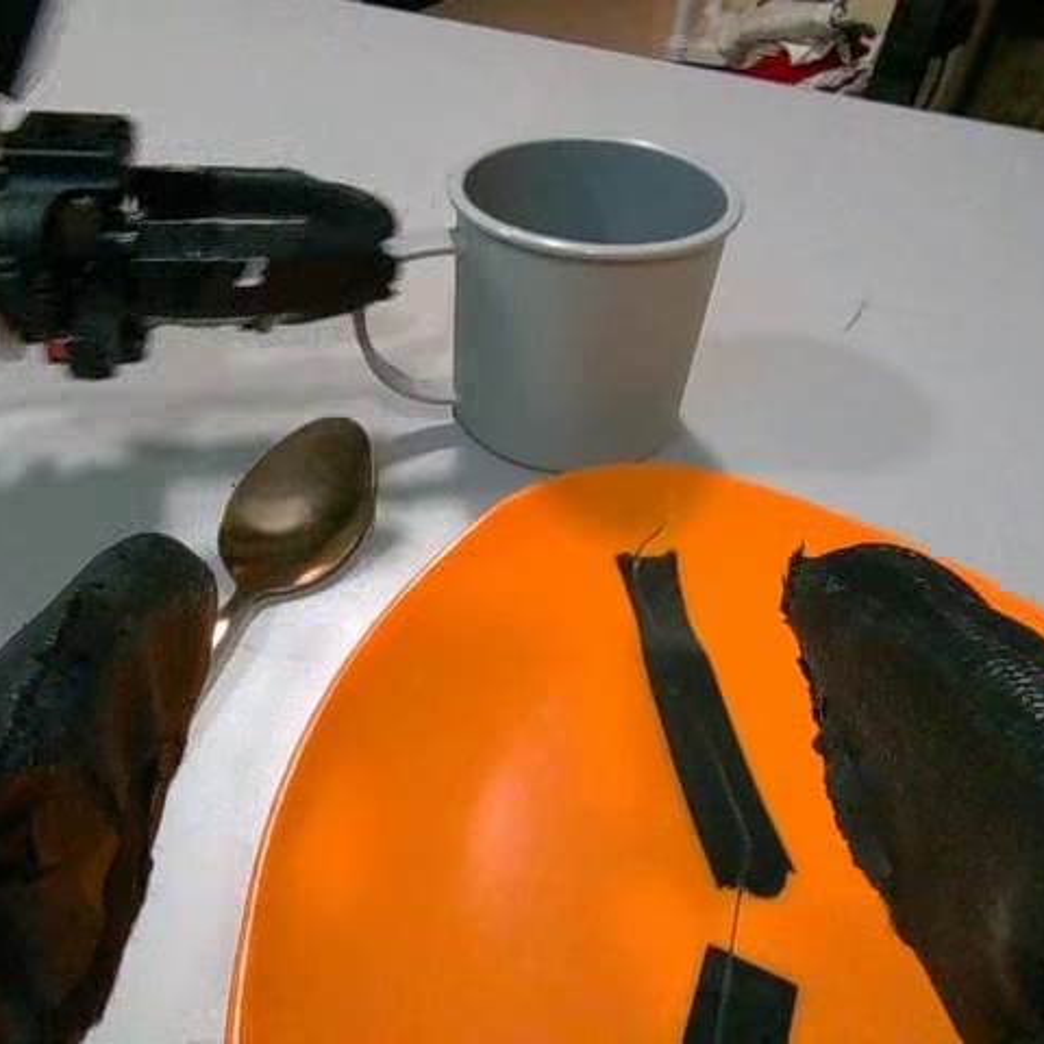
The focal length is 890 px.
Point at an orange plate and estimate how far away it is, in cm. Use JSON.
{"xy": [483, 871], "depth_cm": 19.5}
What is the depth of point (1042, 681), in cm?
6.8
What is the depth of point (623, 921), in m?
0.19
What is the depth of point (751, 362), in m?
0.34
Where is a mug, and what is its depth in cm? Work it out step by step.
Pixel: (577, 357)
Edge pixels: (490, 449), (587, 140)
Apparent span = sqrt((587 - 490)**2 + (449 - 140)**2) = 324 px
Physical span ~ 10.4 cm
Depth = focal length * physical span / apparent span = 890 * 10.4 / 324 = 28.6 cm
